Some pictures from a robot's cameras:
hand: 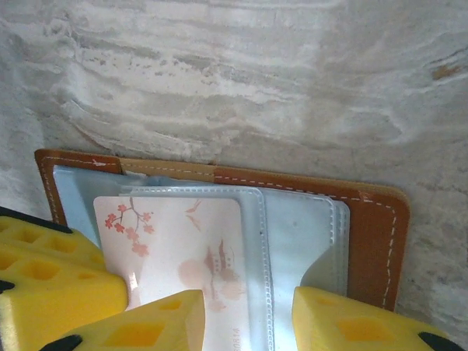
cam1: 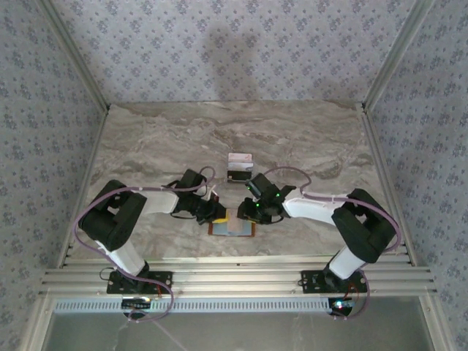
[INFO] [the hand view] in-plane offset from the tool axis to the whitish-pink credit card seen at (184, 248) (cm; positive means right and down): (-2, -1)
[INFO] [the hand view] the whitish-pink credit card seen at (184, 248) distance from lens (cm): 10
